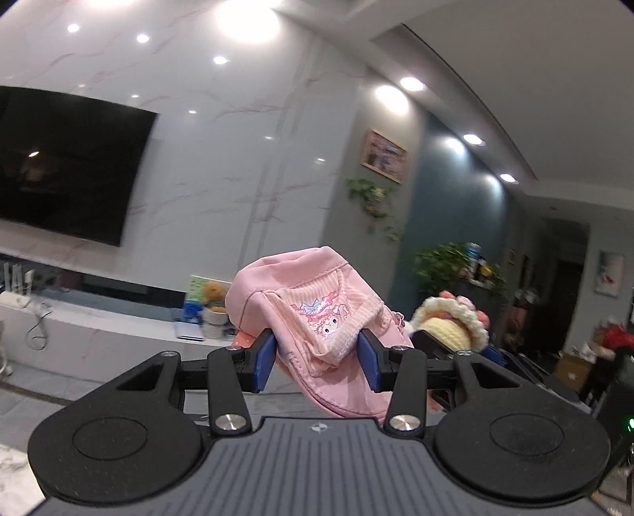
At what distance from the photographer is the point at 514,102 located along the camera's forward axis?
189.8 cm

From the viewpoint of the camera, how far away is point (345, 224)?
79.39 inches

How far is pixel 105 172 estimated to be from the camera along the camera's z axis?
3.664 ft

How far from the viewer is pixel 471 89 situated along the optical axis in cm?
201.2

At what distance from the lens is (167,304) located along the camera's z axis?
1.495m

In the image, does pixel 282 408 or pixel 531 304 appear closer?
pixel 282 408

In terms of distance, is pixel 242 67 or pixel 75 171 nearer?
pixel 75 171

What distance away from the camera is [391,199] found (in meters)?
2.192

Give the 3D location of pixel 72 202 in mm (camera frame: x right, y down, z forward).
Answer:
(-1172, -272, 1046)

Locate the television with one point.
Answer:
(66, 167)

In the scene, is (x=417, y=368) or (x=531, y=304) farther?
(x=531, y=304)

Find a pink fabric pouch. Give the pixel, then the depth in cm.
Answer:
(317, 314), 15.2 cm

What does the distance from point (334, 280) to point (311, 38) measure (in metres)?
2.048

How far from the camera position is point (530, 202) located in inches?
133.05

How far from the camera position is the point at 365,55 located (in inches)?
69.22

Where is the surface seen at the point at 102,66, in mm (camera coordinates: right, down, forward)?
(-1147, -1032, 1020)

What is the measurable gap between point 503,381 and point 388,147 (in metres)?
2.265

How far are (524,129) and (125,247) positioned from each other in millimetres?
3390

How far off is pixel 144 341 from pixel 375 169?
184.0cm
